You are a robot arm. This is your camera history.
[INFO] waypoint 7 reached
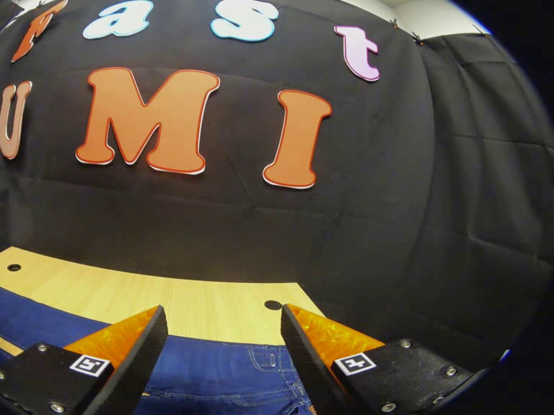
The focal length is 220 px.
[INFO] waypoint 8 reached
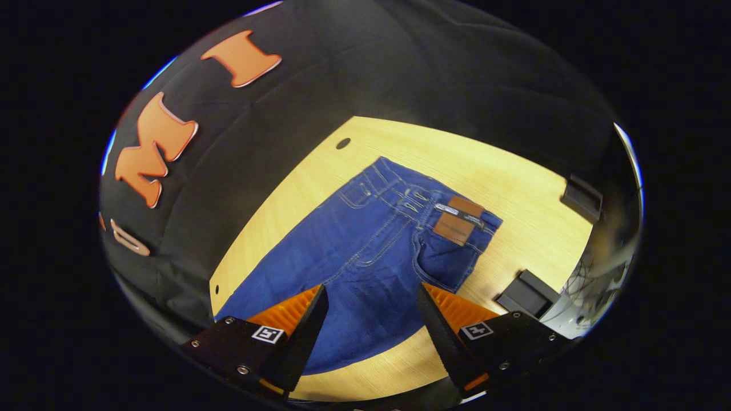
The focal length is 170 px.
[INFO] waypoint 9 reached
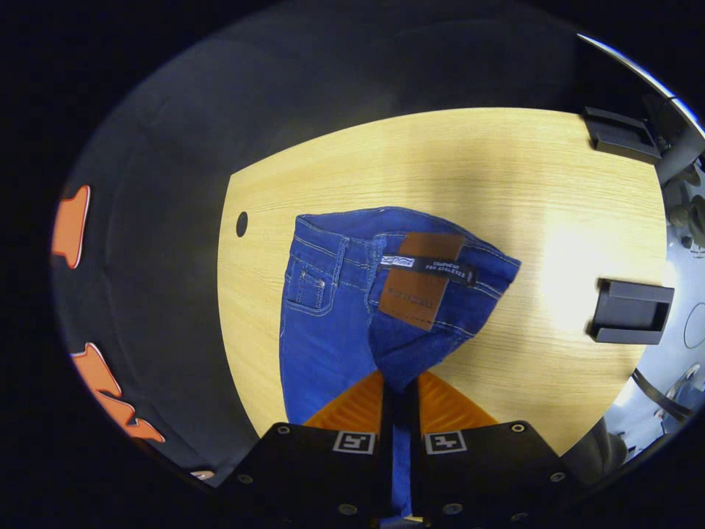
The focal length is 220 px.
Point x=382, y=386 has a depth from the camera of 11.1 centimetres.
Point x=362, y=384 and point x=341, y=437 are 5.6 centimetres apart.
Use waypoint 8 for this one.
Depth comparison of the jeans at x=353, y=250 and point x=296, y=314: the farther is the jeans at x=353, y=250.
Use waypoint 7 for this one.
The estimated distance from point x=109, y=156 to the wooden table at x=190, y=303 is 43.5 centimetres.
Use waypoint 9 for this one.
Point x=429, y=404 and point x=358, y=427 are 3.9 centimetres apart.
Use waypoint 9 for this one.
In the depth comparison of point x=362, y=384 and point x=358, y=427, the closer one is point x=358, y=427.
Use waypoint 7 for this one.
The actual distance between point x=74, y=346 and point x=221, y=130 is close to 45.8 centimetres.
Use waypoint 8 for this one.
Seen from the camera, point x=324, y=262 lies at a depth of 25.4 centimetres.
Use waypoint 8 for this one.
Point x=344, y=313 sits 19.5 centimetres from the camera.
